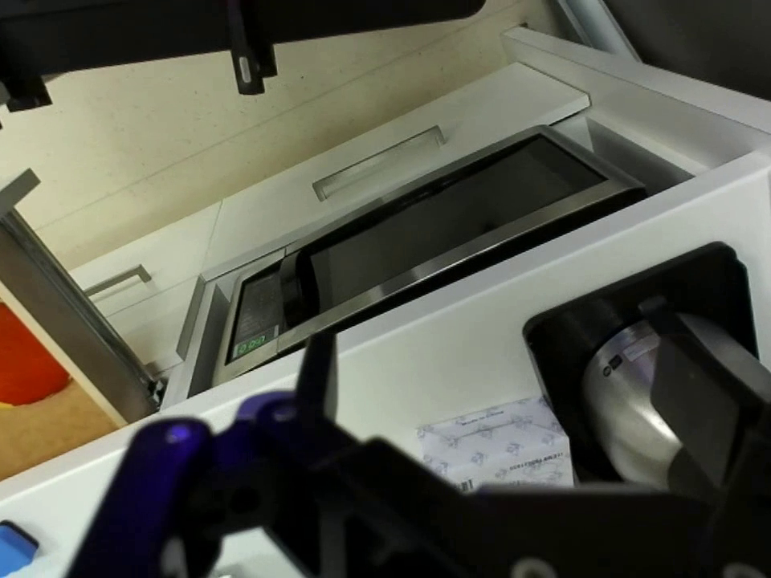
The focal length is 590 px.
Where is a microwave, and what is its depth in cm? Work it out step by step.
Pixel: (530, 187)
Endpoints: (224, 321), (600, 158)
Span in the image = √((600 − 224)² + (321 − 158)²) = 410 px
True span ≈ 54.9 cm
Distance from the camera = focal length × true span / span in the image = 590 × 54.9 / 410 = 79.0 cm
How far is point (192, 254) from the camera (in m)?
1.090
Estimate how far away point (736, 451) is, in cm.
12.6
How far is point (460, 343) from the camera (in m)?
0.588
